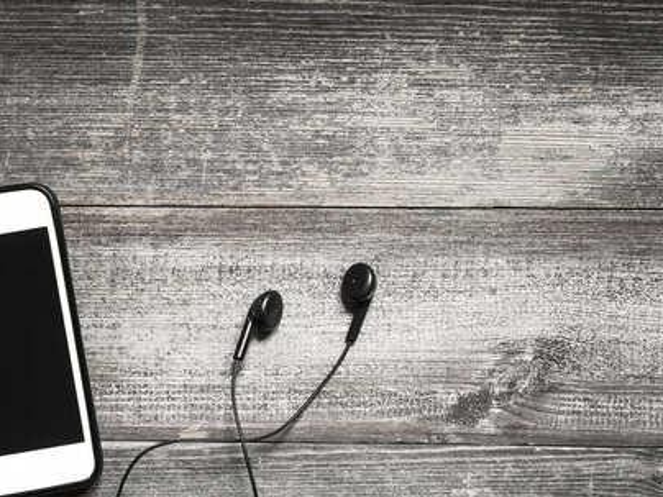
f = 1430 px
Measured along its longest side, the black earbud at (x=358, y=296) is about 1.3 inches.
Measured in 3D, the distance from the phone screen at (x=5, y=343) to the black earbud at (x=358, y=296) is 5.7 inches.
